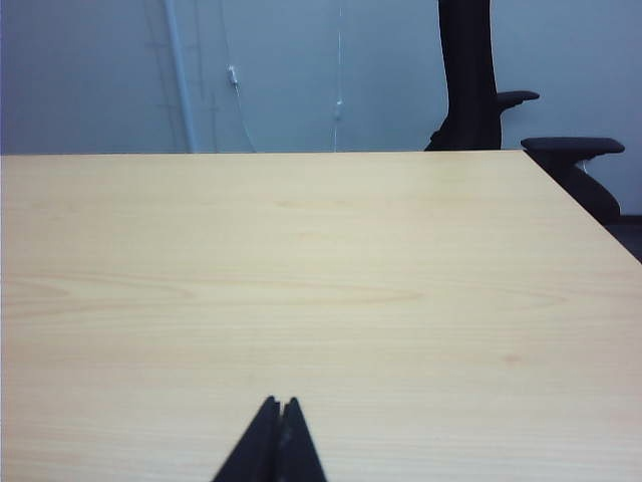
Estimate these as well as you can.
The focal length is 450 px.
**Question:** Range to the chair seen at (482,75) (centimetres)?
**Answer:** 129.3 centimetres

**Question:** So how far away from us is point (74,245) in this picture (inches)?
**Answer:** 18.7 inches

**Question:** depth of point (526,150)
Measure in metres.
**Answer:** 1.243 metres

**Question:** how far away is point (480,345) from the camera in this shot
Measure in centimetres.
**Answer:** 33.6 centimetres

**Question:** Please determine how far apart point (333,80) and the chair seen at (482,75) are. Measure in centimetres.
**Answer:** 73.9 centimetres

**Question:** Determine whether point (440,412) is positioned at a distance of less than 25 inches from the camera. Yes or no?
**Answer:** yes

